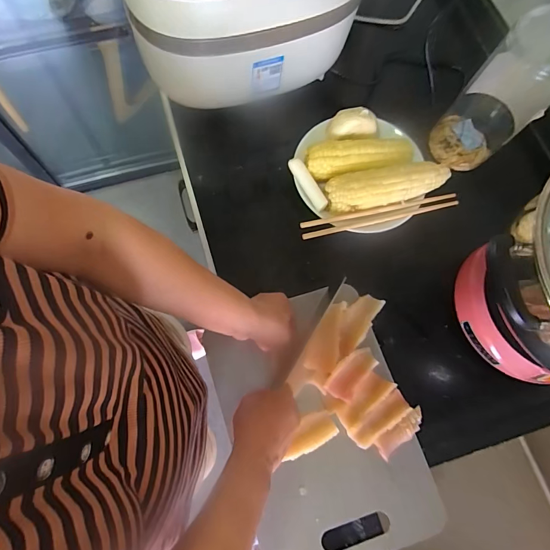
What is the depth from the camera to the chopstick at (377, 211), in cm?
51.4
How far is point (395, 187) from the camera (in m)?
0.48
